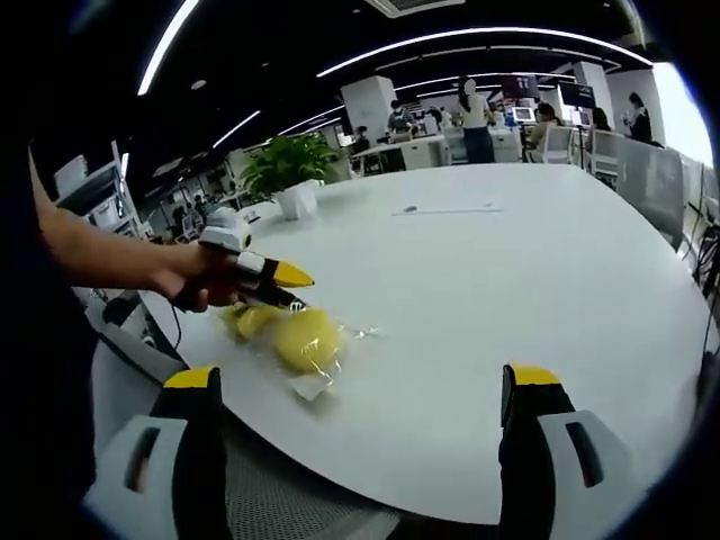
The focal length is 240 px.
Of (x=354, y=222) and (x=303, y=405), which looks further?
(x=354, y=222)

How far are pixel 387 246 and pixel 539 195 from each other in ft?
1.538

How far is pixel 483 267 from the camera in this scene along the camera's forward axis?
335 mm

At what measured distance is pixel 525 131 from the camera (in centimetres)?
203.6

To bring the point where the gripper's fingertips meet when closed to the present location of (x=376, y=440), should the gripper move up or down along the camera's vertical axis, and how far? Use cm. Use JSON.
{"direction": "down", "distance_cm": 10.3}

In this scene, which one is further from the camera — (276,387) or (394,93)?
(394,93)

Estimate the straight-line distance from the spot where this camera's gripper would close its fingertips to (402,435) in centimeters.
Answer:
10.8

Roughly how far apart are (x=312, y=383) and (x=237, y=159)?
23.056ft

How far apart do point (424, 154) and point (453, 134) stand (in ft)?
1.696

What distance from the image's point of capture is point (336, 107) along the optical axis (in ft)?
17.044

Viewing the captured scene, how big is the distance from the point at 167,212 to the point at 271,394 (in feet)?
23.184

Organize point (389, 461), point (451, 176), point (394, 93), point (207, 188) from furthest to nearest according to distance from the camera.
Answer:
point (207, 188) > point (394, 93) > point (451, 176) > point (389, 461)

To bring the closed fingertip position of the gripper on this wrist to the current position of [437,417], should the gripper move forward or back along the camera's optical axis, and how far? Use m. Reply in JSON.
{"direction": "forward", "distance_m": 0.047}

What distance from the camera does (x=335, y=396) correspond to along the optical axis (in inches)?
8.84

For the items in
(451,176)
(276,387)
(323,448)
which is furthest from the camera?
(451,176)

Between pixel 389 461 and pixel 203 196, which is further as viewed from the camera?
pixel 203 196

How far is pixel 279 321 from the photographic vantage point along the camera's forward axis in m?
0.364

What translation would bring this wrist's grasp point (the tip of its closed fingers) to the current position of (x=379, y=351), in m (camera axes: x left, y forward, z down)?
(-0.010, 0.136, 0.045)

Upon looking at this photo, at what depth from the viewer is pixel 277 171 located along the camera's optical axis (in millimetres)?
748

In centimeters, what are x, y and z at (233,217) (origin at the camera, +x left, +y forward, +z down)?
(18.9, 30.8, -7.1)

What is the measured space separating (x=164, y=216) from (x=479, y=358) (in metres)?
7.250

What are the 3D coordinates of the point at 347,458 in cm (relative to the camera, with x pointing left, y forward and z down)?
(1.3, 16.1, 17.4)

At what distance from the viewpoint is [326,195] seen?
1.097 m

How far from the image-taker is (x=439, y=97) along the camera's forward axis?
532.3 centimetres

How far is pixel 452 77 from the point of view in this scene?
4441 millimetres

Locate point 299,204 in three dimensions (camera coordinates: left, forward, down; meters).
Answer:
(0.228, 0.835, -0.228)

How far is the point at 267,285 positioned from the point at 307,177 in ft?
2.002
